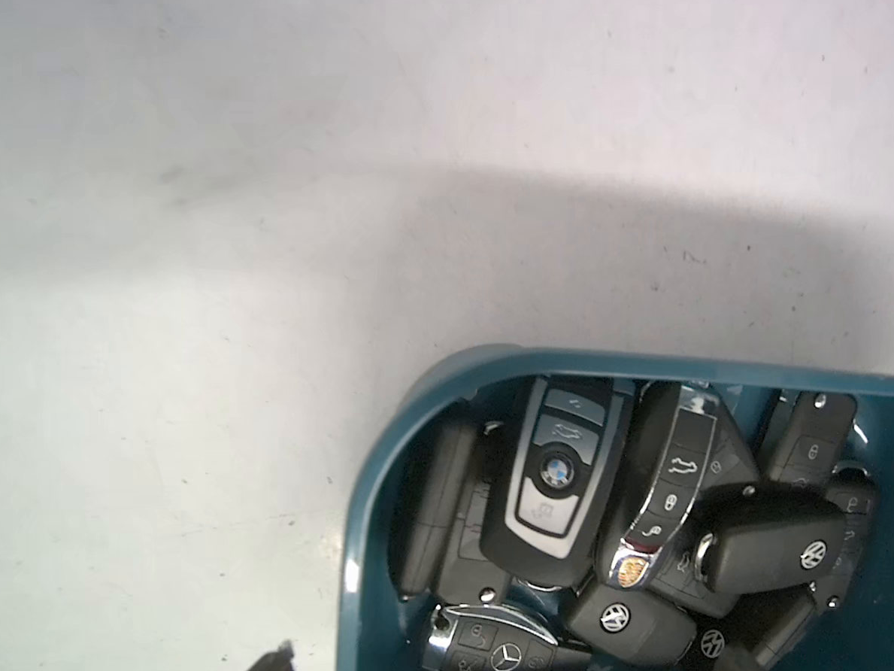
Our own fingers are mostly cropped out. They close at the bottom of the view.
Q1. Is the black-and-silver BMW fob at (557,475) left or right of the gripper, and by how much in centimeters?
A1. 2.3 cm to the right.

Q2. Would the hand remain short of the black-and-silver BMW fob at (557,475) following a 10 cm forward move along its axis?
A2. No.

